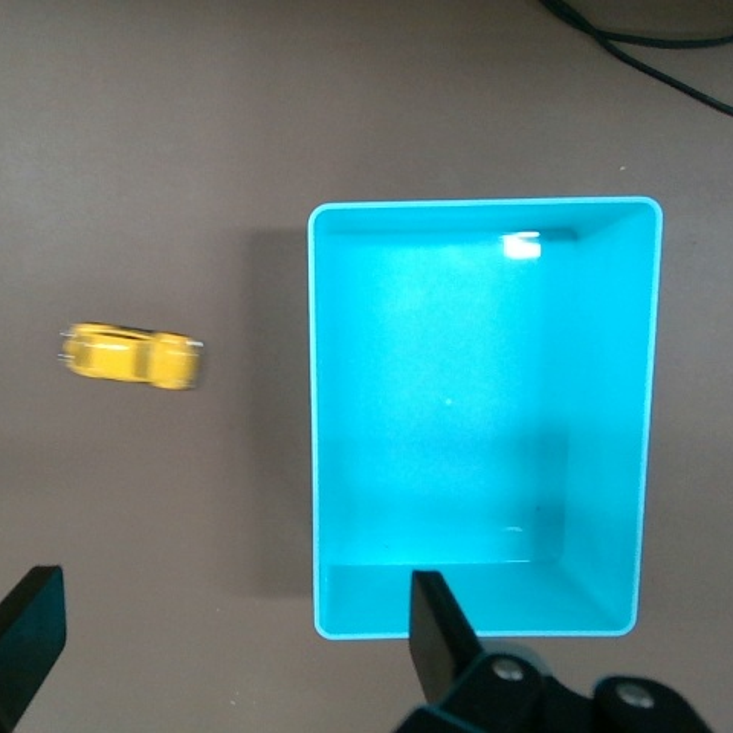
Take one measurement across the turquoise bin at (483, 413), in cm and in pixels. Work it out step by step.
Physical size ≈ 25.8 cm
Edges: (313, 420), (652, 416)
Size in pixels = √((652 - 313)² + (420 - 416)²) = 339 px
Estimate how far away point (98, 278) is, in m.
0.513
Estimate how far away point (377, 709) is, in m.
0.562
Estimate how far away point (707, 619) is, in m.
0.541
